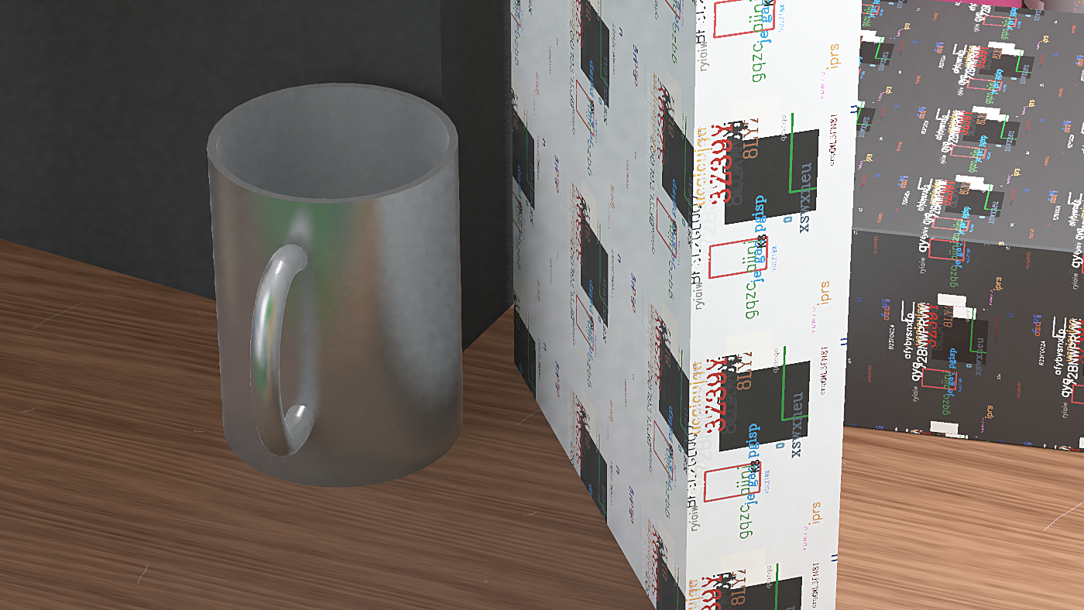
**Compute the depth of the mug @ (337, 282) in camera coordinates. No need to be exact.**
From the lens, the mug @ (337, 282) is about 127 cm away.

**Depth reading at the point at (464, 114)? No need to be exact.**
The distance from the camera to the point at (464, 114) is 134 cm.

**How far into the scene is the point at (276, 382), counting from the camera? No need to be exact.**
The camera sees the point at (276, 382) at a depth of 125 cm.

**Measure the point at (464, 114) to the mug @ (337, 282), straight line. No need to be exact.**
The actual distance between the point at (464, 114) and the mug @ (337, 282) is close to 10 cm.

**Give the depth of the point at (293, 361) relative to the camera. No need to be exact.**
The z-distance from the camera to the point at (293, 361) is 129 cm.

